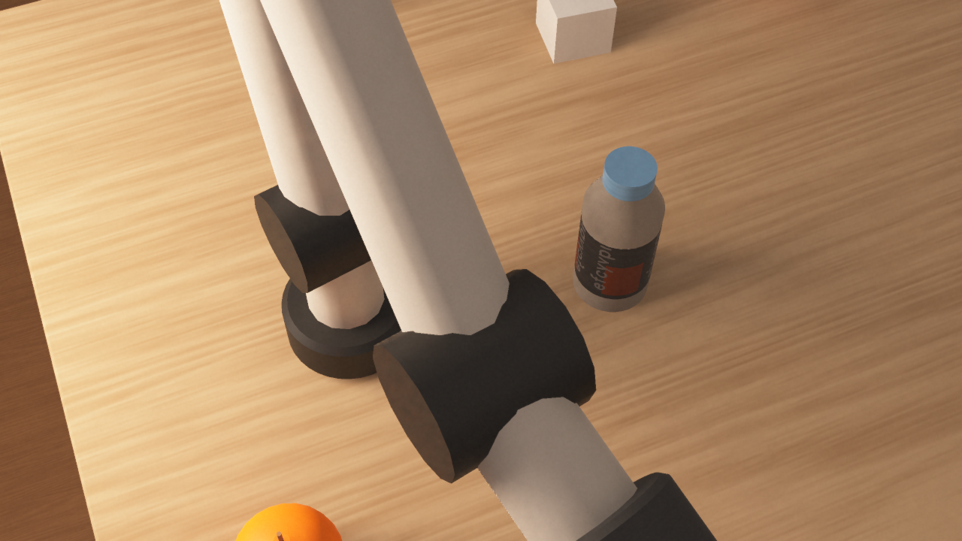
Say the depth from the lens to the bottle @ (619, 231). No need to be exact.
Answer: about 0.66 m
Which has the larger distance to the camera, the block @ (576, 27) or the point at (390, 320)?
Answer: the block @ (576, 27)
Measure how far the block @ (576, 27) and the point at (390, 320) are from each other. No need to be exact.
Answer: about 0.28 m
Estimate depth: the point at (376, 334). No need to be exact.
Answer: about 0.68 m
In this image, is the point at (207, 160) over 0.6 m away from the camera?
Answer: yes
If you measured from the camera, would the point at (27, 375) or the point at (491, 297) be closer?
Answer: the point at (491, 297)
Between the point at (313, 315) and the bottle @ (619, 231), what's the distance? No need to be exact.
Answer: about 0.19 m
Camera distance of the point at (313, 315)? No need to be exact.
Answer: about 0.69 m
